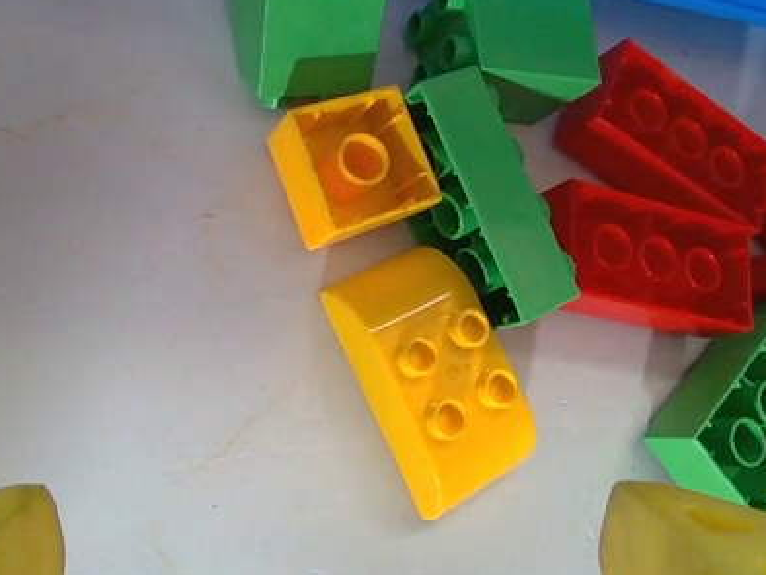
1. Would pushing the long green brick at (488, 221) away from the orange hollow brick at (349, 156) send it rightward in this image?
yes
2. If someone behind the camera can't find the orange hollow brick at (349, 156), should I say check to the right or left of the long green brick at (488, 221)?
left
